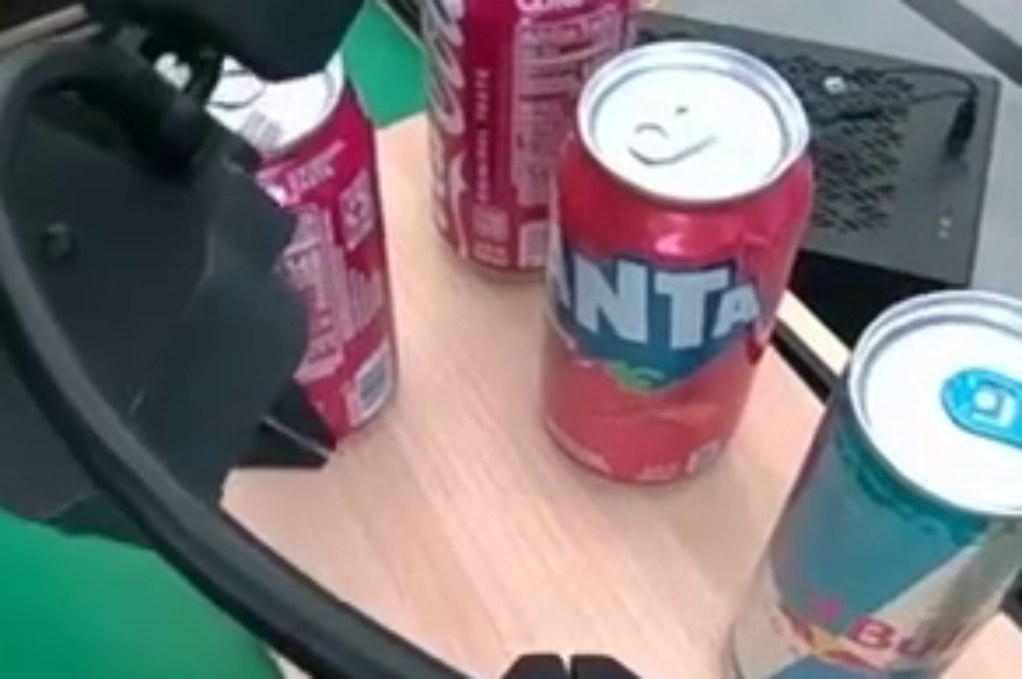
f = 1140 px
Would a line sliding down from the top of the photo reach the red can near (684, 176) before the blue can near (974, 439)?
=> yes
Shove the blue can near (974, 439) toward the red can near (684, 176): does it go left or right in this picture?
=> left
If the robot pushed the blue can near (974, 439) sideways toward the red can near (684, 176), would it push to the left or right, as seen by the camera?
=> left
